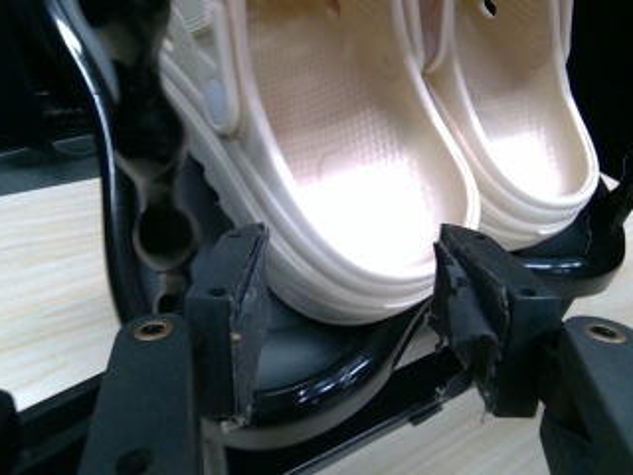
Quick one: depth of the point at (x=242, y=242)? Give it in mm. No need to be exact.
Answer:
Around 96 mm.
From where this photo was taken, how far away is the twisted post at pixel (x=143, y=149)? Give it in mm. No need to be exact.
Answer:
Around 90 mm.
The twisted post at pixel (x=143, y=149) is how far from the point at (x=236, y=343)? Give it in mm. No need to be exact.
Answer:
Around 46 mm.
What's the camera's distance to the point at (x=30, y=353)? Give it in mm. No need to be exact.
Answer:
Around 282 mm.
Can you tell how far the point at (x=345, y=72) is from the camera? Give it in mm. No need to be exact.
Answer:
Around 195 mm.
